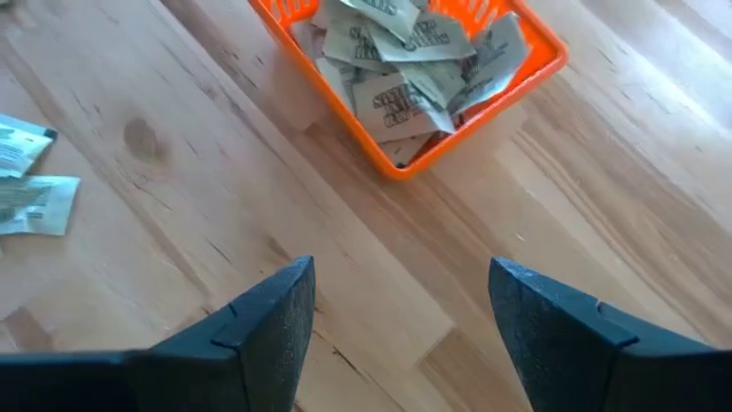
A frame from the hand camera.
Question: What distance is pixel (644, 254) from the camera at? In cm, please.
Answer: Looks like 22.2 centimetres.

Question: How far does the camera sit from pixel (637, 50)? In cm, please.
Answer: 25.6 centimetres or so.

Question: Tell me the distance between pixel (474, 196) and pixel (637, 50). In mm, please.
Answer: approx 163 millimetres

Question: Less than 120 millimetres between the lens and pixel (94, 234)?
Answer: No.

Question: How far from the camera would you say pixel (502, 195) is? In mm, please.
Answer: About 226 millimetres from the camera.

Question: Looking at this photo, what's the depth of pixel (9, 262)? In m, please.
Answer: I'd estimate 0.201 metres.

